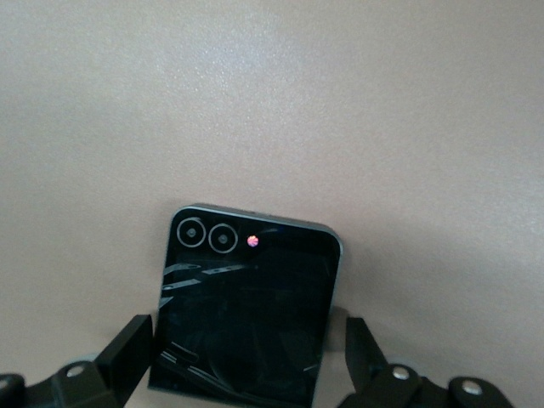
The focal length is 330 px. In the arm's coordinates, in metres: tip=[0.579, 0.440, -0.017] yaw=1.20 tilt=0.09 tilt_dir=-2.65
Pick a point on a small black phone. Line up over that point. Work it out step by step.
Small black phone: at (246, 307)
Spot straight below the gripper: (252, 325)
Gap right in the image ≈ 0.001 m
Gap up in the image ≈ 0.019 m
Image right, in the arm's axes = (cos(yaw), sin(yaw)) = (cos(1.20), sin(1.20)) = (0.362, 0.932)
Image up, in the arm's axes = (-sin(yaw), cos(yaw)) = (-0.932, 0.362)
Move = gap right * image right + gap up * image up = 0.001 * (0.362, 0.932) + 0.019 * (-0.932, 0.362) = (-0.017, 0.008) m
Target = tip + move = (0.579, 0.440) + (-0.017, 0.008) = (0.562, 0.448) m
Distance to move = sqrt((-0.017)^2 + 0.008^2) = 0.019 m
Already lined up (within 0.02 m)? 0.019 < 0.02, so yes
